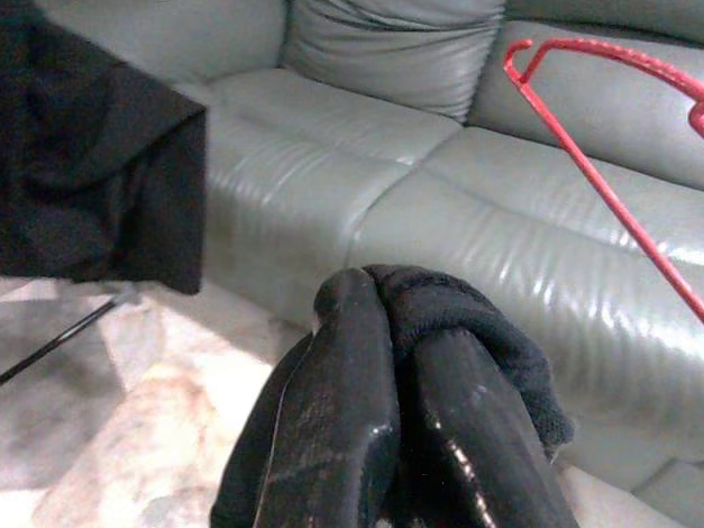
i need the depth for the point at x=38, y=428
Give it in centimetres.
82.3 cm

Measure how much further back the point at x=343, y=32 is relative to the point at x=385, y=181. Give it in centimetres.
23.2 cm

In terms of depth, which comes first from the camera: the point at x=487, y=115 or the point at x=37, y=49?
The point at x=37, y=49

In this picture, how far from the camera is the point at x=180, y=453, in centimetres?
80.4 cm

What's the range from the camera to the point at x=426, y=23, in centimetres?
92.3 cm

Kindly provide the distance between the point at x=385, y=181 and the point at x=38, y=428. Give it in centimetres.
76.3 cm

